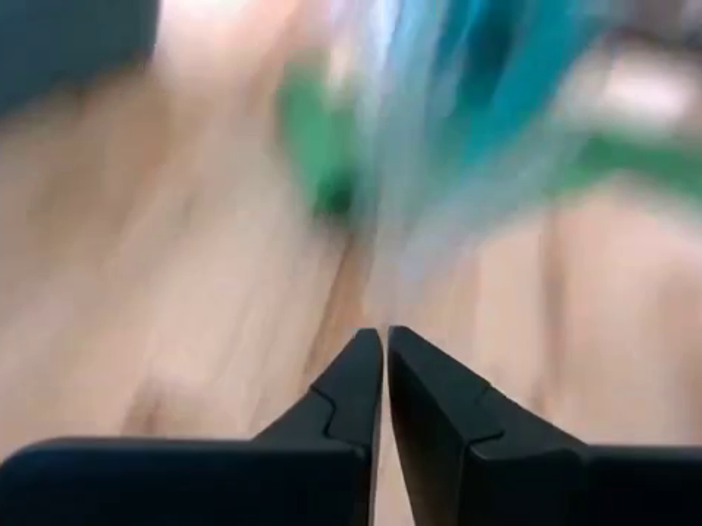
Is the separation between the point at (259,351) and the camera under 0.3 metres?
(A) Yes (B) No
A
How far from the camera would you say the point at (568,263) is?
(A) 0.271 metres (B) 0.137 metres (C) 0.069 metres
A
Distance, the point at (9,379) to the point at (208,268)?
(A) 0.179 metres (B) 0.086 metres (C) 0.060 metres (D) 0.124 metres
B
